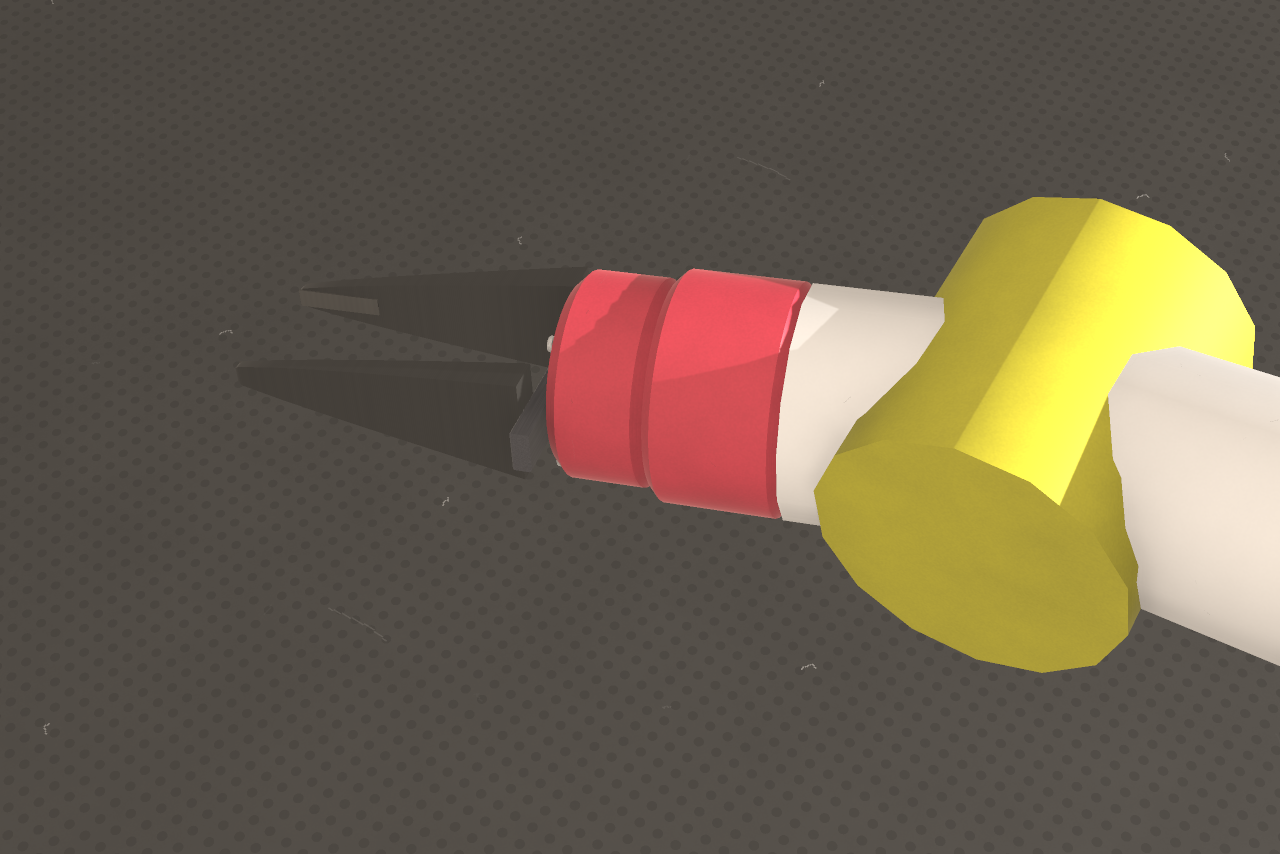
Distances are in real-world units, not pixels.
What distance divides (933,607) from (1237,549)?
100 millimetres

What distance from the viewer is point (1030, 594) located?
19.62 inches

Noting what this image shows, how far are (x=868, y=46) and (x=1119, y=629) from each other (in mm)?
618

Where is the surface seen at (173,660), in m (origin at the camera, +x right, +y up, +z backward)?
(-0.208, -0.104, -0.806)

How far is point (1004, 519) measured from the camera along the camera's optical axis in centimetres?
48.0

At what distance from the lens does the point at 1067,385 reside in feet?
1.577

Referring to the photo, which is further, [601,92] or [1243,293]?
[601,92]

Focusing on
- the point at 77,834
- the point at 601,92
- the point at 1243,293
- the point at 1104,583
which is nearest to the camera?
the point at 1104,583

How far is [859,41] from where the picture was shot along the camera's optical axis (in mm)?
1045

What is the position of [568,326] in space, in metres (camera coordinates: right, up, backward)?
(-0.021, 0.030, -0.534)

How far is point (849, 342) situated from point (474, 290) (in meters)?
0.136

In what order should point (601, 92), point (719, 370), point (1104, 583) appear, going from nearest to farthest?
point (1104, 583), point (719, 370), point (601, 92)

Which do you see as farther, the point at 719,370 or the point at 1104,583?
the point at 719,370

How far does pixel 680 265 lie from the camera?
94.3 centimetres

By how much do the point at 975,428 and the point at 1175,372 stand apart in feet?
0.190

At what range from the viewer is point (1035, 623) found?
1.664 feet

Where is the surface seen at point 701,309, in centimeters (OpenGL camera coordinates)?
(1.8, 3.4, -52.6)

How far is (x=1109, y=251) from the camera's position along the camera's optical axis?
509mm

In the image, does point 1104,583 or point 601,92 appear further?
point 601,92

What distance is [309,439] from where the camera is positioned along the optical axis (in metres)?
0.878

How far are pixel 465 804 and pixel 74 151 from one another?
1.499ft

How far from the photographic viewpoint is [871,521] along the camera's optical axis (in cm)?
51.3

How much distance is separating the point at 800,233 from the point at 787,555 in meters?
0.202
